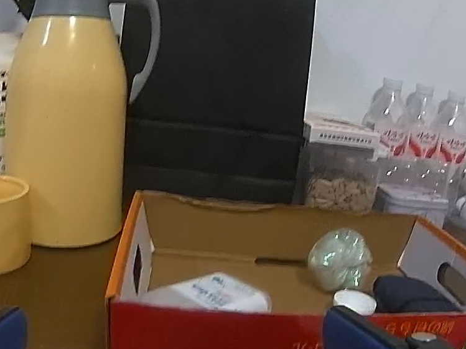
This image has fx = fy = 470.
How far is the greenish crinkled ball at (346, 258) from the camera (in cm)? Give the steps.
Actual span ≈ 6.3 cm
Edges: (312, 276), (369, 247)
Span in pixels = √((369 - 312)² + (276 - 247)²) = 64 px
Depth = focal length × actual span / span in pixels = 470 × 6.3 / 64 = 46.3 cm
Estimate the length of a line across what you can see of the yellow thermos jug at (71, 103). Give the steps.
Actual span ≈ 13.2 cm
Edges: (6, 100), (126, 107)
Span in pixels = √((126 - 6)² + (107 - 100)²) = 120 px
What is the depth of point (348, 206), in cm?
61.4
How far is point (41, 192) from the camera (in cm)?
48.1
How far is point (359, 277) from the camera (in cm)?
42.9
